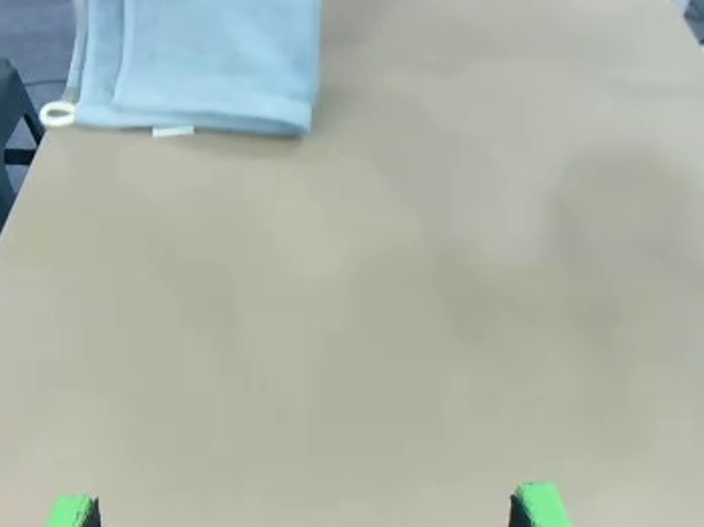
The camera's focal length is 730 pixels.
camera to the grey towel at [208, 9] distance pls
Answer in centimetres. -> About 51.7 cm.
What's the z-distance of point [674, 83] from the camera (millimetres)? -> Maybe 639 mm.
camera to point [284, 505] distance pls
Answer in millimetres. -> The depth is 353 mm.
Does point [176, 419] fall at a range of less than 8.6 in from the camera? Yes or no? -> No.
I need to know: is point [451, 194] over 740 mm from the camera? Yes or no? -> No.
